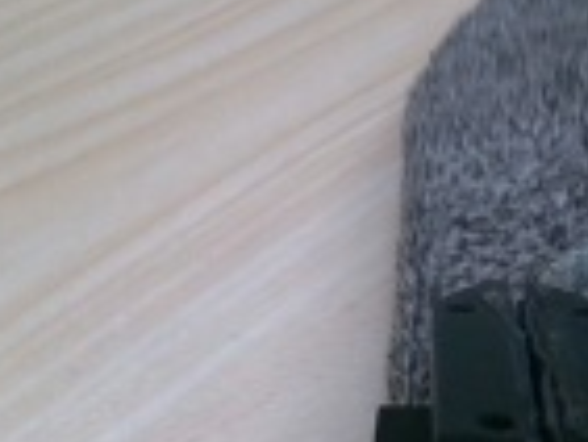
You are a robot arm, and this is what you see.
Next: the surface at x=339, y=281 or the surface at x=60, y=93, which is closer to the camera? Closer: the surface at x=339, y=281
Is the separation between the surface at x=22, y=423 and the camera under 22 centimeters? Return a boolean. True
Distance of the surface at x=243, y=293 from the lens? Maybe 17.4 centimeters.
Distance of the surface at x=435, y=223 from the lens? I'd estimate 16.8 centimeters.
At what distance from the camera does the surface at x=339, y=306 appear? About 17.1 centimeters.
distance camera the surface at x=348, y=268 About 17.6 centimeters from the camera.
